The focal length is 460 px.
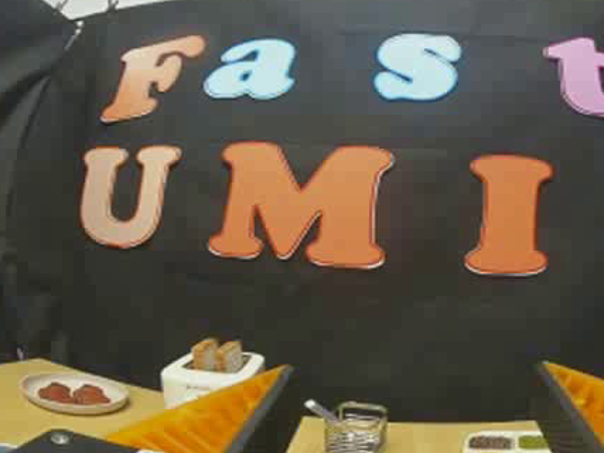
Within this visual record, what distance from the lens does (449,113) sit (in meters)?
0.88

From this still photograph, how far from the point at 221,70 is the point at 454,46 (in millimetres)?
537

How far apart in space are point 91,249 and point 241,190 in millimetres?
429

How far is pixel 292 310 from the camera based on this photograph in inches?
35.58

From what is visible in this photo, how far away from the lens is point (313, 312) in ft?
2.93

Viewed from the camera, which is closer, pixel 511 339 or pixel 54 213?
pixel 511 339

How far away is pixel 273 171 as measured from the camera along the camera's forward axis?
95.1 centimetres

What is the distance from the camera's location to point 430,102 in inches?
35.17

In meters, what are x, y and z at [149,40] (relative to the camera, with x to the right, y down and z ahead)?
(-0.434, -0.550, 1.100)

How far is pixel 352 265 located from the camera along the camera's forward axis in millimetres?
886

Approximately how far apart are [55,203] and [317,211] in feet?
2.33

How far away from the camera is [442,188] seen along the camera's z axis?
0.86m

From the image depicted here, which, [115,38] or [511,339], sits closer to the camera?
[511,339]

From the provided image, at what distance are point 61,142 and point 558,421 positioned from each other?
1.30 m

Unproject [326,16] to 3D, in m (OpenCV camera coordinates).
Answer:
(0.034, -0.561, 0.983)

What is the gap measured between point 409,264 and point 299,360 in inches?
12.19

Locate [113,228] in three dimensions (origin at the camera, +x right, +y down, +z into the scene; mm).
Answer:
(-452, 9, 1041)

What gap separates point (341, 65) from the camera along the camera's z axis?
0.95 metres

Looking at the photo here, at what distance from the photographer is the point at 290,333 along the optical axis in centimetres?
89.9

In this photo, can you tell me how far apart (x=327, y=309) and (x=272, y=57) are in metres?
0.65
